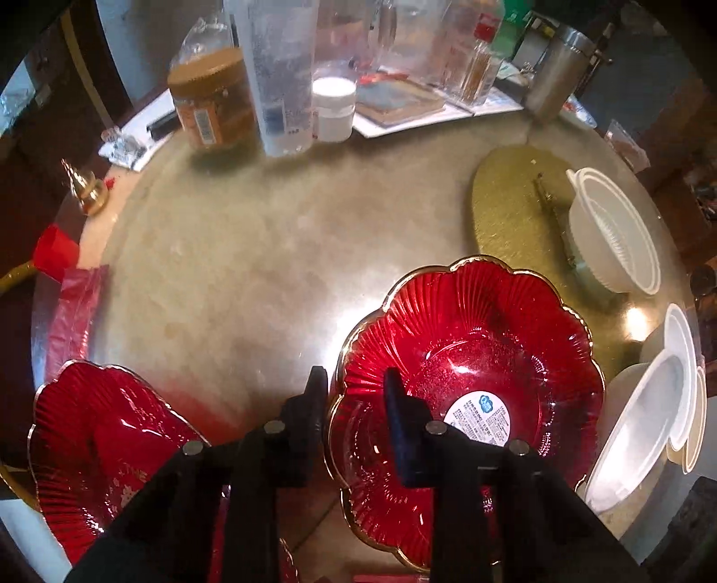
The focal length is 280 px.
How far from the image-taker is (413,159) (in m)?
0.240

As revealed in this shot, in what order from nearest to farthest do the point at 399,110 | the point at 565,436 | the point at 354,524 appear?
the point at 354,524
the point at 565,436
the point at 399,110

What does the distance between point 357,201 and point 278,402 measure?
16.3 centimetres

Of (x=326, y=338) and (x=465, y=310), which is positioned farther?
(x=326, y=338)

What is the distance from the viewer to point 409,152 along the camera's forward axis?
0.243m

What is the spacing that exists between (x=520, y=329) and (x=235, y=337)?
7.04 inches

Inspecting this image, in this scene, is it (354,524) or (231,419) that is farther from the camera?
(231,419)

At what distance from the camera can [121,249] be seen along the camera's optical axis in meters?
0.181

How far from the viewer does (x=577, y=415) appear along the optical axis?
107 millimetres

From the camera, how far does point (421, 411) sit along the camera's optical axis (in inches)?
3.46

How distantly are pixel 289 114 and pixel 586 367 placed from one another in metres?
0.252

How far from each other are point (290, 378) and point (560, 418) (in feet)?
0.553

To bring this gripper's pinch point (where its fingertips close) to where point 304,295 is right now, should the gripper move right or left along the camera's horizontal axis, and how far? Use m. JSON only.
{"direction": "left", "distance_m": 0.034}

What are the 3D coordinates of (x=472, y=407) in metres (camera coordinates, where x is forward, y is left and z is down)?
(0.131, -0.063, 0.056)

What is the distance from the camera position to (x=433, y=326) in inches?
5.17

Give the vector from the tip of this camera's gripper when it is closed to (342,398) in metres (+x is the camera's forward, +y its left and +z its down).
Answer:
(-0.024, 0.005, 0.003)

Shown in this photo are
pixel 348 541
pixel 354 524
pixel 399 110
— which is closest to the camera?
pixel 354 524

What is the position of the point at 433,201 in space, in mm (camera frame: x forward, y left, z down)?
(225, -69, -90)

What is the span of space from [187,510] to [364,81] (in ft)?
1.143

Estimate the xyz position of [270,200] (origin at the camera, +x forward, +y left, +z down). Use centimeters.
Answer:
(20.9, 7.0, -8.5)

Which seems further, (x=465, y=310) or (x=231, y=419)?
(x=231, y=419)

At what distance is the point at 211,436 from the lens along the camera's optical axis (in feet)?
0.488

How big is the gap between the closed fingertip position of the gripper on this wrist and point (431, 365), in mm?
40

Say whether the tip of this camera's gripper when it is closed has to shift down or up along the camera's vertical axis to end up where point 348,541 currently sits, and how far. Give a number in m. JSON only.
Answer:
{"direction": "down", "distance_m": 0.125}

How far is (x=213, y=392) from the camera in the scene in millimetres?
159

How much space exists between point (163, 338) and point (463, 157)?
32.5 centimetres

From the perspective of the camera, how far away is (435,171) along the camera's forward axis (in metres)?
0.238
